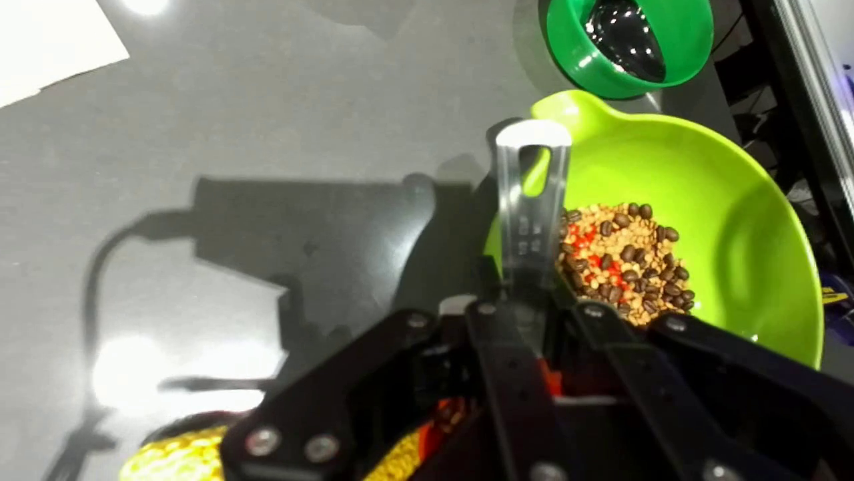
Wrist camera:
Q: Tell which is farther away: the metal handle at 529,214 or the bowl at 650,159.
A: My answer is the bowl.
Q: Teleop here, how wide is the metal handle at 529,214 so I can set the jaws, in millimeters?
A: Close to 18 millimeters.
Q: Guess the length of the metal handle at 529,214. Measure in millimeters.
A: My estimate is 49 millimeters.
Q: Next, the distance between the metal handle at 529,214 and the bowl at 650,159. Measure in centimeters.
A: It's about 20.1 centimeters.
